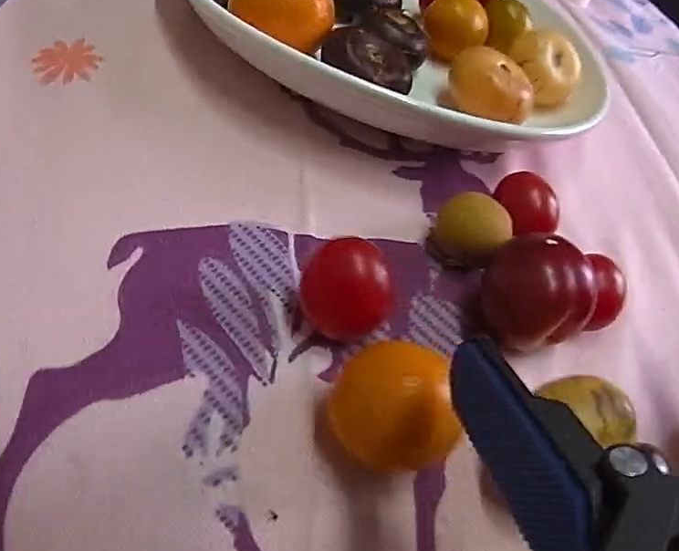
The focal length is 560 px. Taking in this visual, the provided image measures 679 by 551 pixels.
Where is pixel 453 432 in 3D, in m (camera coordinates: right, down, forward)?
(0.031, 0.042, 0.143)

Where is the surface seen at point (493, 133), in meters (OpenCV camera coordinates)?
(0.061, -0.052, 0.209)

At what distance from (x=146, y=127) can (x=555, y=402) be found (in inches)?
6.96

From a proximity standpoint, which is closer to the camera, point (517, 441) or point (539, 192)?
point (517, 441)

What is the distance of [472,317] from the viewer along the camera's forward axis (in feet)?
0.649

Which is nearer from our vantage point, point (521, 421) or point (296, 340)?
point (521, 421)

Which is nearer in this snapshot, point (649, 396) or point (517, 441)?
point (517, 441)

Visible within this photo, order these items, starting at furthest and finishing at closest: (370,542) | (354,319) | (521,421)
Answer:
(354,319) > (370,542) > (521,421)

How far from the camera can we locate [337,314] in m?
0.162

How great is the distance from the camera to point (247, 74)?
0.240 m

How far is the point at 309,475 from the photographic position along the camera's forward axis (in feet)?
0.486

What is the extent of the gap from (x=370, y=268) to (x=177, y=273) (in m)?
0.060

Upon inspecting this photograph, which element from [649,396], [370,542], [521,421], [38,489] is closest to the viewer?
[521,421]

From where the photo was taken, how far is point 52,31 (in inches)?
8.75

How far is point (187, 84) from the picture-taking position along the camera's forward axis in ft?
0.736

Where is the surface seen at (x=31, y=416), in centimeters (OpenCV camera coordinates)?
(-7.9, 4.0, 13.0)

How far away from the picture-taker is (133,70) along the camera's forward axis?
220 millimetres

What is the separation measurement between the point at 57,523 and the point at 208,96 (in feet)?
0.579

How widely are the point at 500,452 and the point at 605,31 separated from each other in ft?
1.510

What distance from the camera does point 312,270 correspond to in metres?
0.164

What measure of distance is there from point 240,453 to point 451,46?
0.748 ft

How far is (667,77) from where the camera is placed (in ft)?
1.323

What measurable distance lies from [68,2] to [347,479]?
0.841 feet
